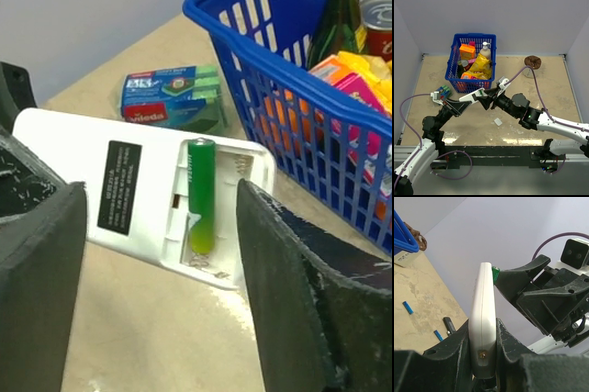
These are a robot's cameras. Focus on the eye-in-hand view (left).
**In this wrist-cam shot, is the green battery at (200, 196) on the left or the right side of the fingers? Tell me briefly.**
Right.

**The gripper tips — how far from the remote control at (157, 211) (m)? Tell me briefly.**
approx 0.017 meters

